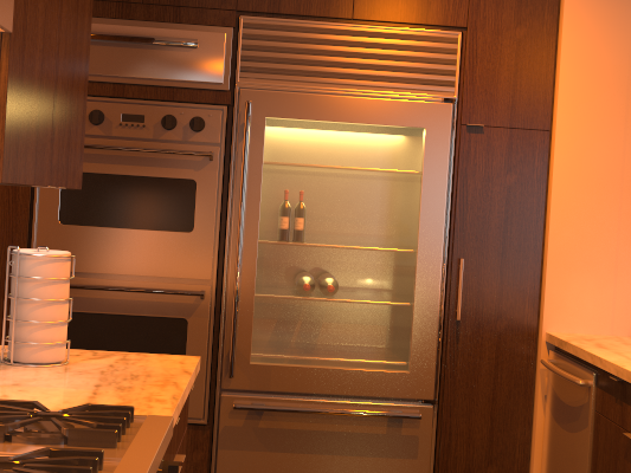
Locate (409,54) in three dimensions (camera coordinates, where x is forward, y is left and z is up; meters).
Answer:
(4.31, -0.39, 0.75)

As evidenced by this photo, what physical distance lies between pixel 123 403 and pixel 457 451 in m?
2.37

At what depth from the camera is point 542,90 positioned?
4.33m

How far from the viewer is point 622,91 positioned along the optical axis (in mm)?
4309

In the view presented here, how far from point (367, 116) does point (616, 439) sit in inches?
63.8

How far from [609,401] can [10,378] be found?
2.03 metres

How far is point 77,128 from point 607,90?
236cm

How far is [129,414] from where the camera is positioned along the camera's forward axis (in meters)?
2.04

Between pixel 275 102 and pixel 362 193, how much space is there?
1.70 feet

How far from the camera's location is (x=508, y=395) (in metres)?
4.37

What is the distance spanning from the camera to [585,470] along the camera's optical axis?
3735 mm

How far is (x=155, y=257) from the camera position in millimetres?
4278

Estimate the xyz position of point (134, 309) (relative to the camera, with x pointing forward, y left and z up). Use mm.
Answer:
(4282, 735, -295)

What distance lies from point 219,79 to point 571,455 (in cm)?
201

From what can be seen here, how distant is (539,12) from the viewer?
14.2 feet

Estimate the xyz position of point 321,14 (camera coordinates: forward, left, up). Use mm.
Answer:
(4288, -25, 910)

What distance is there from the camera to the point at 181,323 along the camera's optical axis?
430 centimetres

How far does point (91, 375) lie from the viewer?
8.56ft
